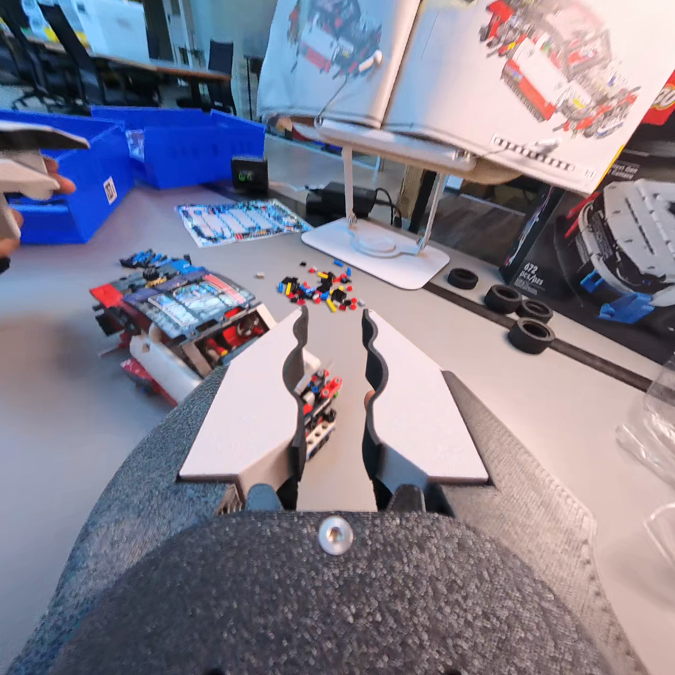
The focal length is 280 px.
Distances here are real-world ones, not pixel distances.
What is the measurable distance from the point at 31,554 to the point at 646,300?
0.584 metres

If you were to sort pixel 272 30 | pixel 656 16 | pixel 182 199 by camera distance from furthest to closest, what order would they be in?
pixel 182 199 > pixel 272 30 > pixel 656 16

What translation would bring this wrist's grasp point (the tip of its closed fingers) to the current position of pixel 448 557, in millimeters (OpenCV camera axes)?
(18, 51, -106)

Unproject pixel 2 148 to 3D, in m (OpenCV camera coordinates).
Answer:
(-0.279, -0.158, 0.236)

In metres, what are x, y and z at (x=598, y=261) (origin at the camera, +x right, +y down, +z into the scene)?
(0.325, -0.095, 0.352)

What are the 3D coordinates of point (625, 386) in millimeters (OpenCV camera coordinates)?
(316, 53, 311)

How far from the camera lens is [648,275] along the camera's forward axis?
324 millimetres

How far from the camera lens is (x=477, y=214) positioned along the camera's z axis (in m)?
2.991

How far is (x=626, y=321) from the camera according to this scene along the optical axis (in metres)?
0.355

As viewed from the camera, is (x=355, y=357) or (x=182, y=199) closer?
(x=355, y=357)

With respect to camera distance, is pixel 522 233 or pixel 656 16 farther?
pixel 522 233

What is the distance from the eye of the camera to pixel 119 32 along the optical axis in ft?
9.888

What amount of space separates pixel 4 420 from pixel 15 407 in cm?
1.1

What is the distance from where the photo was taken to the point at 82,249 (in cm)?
38.4

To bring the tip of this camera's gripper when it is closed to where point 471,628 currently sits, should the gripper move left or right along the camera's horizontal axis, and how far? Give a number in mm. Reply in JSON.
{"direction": "right", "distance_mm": 19}

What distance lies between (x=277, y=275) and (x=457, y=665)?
1.286 feet

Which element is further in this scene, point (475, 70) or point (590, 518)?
point (475, 70)

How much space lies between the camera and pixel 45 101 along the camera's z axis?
3997 millimetres

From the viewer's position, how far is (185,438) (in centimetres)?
7.0

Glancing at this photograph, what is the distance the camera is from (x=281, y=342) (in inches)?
4.18

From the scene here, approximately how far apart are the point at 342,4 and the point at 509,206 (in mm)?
3781

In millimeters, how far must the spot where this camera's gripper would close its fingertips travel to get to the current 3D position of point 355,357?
149

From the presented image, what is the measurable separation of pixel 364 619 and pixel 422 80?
0.429 metres

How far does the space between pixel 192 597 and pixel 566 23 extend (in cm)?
46.7

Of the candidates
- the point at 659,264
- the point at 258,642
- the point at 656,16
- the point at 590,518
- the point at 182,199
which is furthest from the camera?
the point at 182,199

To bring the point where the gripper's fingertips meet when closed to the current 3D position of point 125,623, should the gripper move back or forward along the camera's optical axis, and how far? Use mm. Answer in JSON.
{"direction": "back", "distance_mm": 112}

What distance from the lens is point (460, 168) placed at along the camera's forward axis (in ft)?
1.076
